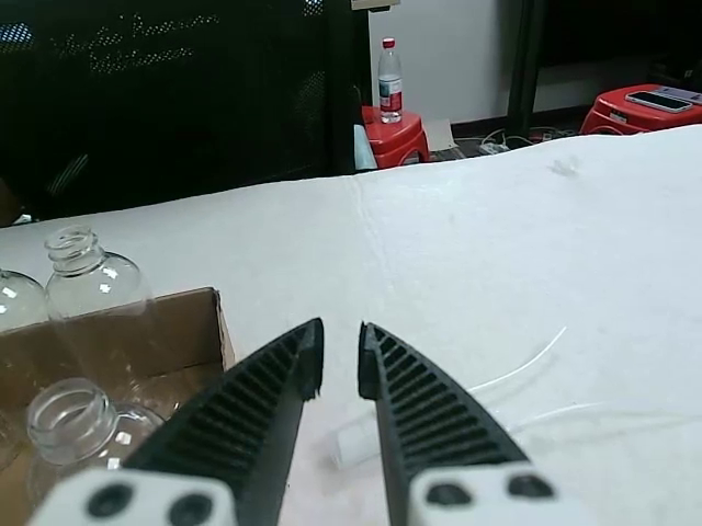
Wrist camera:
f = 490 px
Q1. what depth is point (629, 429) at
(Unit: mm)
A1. Approximately 235 millimetres

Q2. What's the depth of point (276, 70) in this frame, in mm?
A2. Approximately 525 millimetres

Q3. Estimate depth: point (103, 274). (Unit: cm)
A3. Approximately 20.4 centimetres

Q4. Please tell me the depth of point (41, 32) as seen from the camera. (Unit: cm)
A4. Approximately 43.1 centimetres

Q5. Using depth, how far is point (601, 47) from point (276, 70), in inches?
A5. Approximately 73.0 inches

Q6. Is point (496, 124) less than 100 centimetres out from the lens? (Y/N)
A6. N

